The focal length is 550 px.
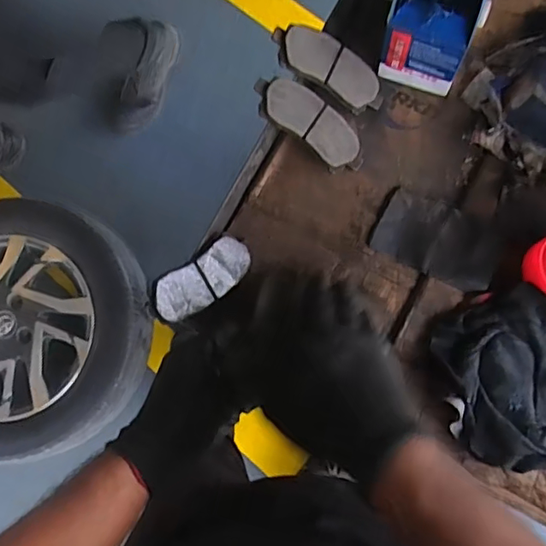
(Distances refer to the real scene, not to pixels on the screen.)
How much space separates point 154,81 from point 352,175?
1.115 m

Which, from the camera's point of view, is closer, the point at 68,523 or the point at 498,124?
the point at 68,523

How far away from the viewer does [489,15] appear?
57.2 cm

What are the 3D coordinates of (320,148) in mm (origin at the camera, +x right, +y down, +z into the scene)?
(46, -121, 529)

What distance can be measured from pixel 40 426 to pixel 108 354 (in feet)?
0.715

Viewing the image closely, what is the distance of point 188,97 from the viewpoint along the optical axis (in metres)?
1.594

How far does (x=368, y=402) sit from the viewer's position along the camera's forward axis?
14.73 inches

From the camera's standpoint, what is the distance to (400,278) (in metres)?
0.521

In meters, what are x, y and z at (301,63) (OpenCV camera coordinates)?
(0.028, -0.202, 0.527)

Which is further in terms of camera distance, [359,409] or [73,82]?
[73,82]

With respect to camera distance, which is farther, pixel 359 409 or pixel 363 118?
pixel 363 118

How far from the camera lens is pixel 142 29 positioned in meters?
1.361

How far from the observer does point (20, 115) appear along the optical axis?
57.20 inches

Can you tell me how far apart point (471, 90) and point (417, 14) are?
11.2 centimetres

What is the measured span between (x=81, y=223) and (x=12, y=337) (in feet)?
0.999

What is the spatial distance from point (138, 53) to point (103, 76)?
0.109 m

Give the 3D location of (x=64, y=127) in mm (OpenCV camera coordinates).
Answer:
(-565, -394, 1481)

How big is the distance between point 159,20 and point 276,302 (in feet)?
4.216

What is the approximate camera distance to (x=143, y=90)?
1484 mm

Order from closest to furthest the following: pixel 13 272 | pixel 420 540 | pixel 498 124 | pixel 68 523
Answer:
pixel 420 540
pixel 68 523
pixel 498 124
pixel 13 272

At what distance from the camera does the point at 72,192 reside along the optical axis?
1510mm

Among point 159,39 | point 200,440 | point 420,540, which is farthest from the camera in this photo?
point 159,39

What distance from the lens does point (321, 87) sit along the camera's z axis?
1.765 feet
